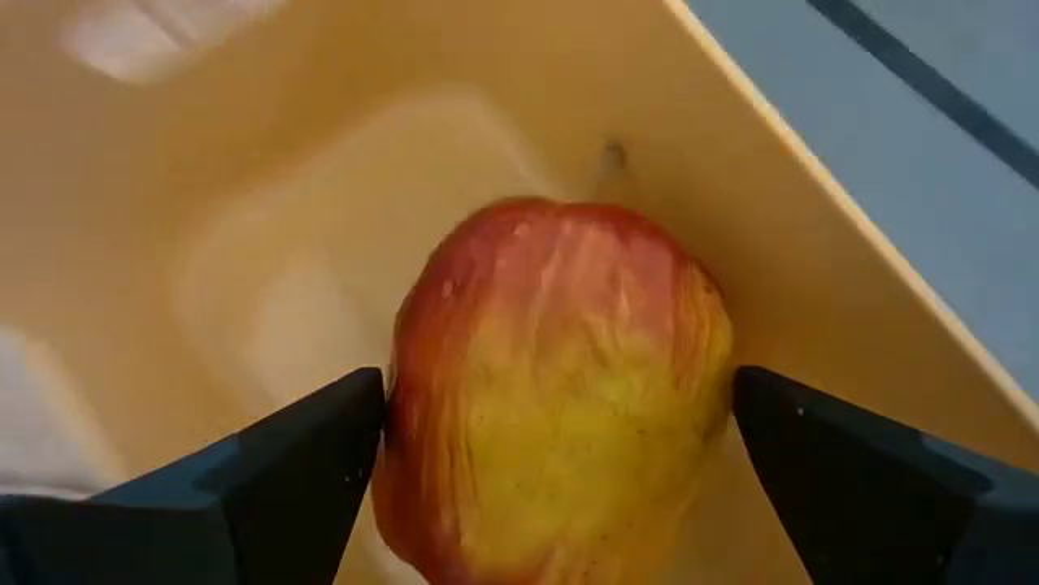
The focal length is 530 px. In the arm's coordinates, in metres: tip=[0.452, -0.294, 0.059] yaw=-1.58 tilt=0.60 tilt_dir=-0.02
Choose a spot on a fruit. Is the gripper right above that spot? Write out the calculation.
Fruit: pixel (564, 332)
Going straight down, the gripper lands at: (568, 385)
Error right in the picture ≈ -0.002 m
Error up in the picture ≈ 0.008 m
Picture right, in the arm's axes = (cos(yaw), sin(yaw)) = (cos(-1.58), sin(-1.58)) = (-0.009, -1.000)
Picture up, in the arm's axes = (-sin(yaw), cos(yaw)) = (1.000, -0.009)
Move = error right · picture right + error up · picture up = -0.002 · (-0.009, -1.000) + 0.008 · (1.000, -0.009) = (0.008, 0.002) m
Target = tip + move = (0.452, -0.294) + (0.008, 0.002) = (0.460, -0.292) m
Length of the move = √(0.008² + 0.002²) = 0.008 m
Lined up (within 0.02 m)? 0.008 < 0.02, so yes
